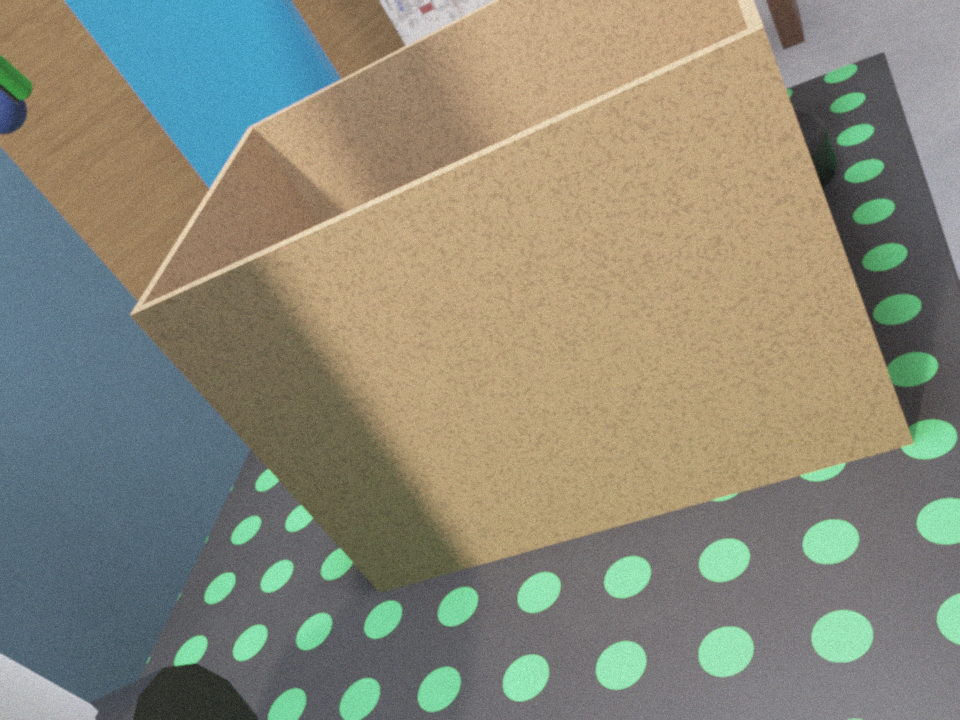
**the depth at the spot at pixel <565, 685>, in millimeters?**
448

**the depth at the spot at pixel <509, 304>, in millimeters?**
422

**the depth at the spot at pixel <623, 229>, in millimeters?**
393

